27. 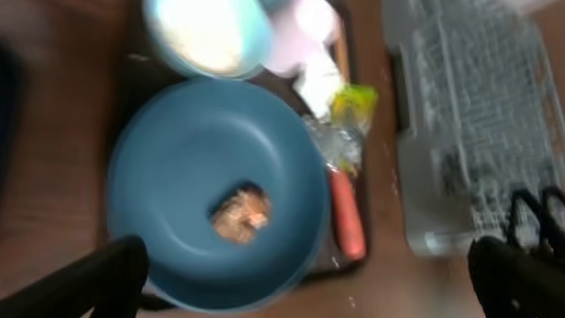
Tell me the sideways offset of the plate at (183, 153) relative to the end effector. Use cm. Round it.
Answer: Left 12 centimeters
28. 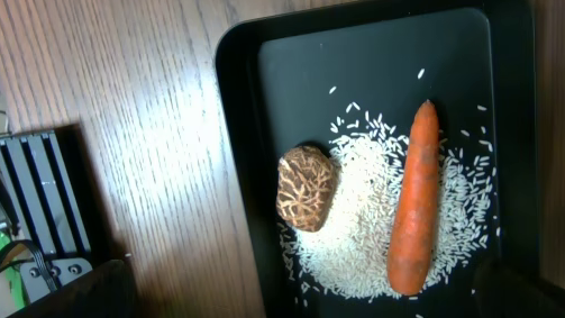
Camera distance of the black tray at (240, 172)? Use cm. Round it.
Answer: Approx. 25 centimeters
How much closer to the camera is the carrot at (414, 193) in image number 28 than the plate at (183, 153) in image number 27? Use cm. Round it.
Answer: 7 centimeters
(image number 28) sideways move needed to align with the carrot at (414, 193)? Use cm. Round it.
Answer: Right 8 centimeters
